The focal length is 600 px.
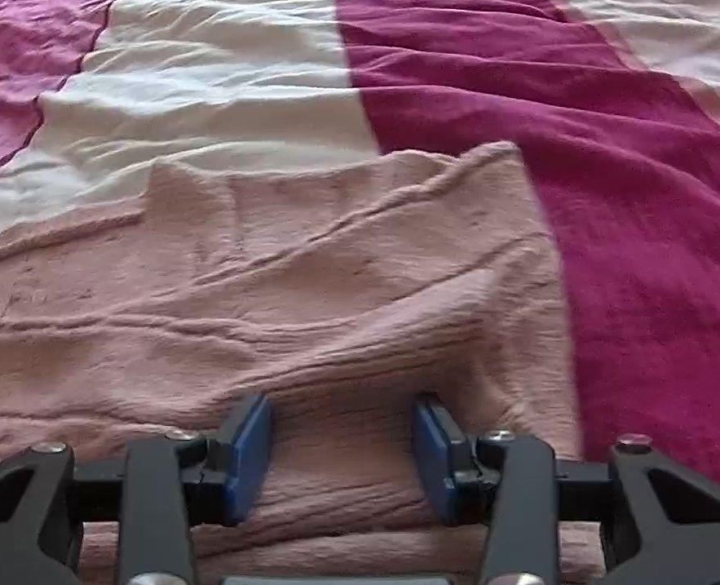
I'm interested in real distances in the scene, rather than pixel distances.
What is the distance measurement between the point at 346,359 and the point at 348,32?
370 millimetres

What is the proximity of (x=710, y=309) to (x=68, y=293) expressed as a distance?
269mm

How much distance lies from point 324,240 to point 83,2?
737mm

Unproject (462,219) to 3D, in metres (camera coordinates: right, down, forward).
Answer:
(0.039, -0.027, 0.228)

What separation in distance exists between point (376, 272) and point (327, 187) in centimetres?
7.9

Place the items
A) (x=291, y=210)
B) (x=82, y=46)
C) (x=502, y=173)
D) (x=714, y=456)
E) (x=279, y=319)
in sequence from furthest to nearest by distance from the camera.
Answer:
(x=82, y=46) > (x=291, y=210) > (x=502, y=173) > (x=279, y=319) > (x=714, y=456)

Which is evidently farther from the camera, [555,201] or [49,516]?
[555,201]

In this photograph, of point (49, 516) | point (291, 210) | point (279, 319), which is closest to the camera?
point (49, 516)

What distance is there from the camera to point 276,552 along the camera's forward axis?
0.456ft

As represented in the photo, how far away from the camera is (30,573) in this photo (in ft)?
0.179

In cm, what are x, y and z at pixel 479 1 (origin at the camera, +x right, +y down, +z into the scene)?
(10.4, -24.6, 47.0)

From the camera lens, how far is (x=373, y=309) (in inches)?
7.97

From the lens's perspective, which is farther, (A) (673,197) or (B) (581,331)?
(A) (673,197)

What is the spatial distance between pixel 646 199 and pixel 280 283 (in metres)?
0.152

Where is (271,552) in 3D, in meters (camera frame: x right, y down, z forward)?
(-0.021, 0.064, 0.139)

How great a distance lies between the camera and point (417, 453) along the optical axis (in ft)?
0.453

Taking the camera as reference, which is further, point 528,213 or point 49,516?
point 528,213

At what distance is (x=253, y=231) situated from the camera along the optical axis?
0.270 m

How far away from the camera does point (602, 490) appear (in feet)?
0.288

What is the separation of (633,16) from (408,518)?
0.423 m

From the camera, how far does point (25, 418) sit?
182 mm

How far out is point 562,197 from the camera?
0.245 metres

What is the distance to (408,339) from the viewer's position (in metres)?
0.169
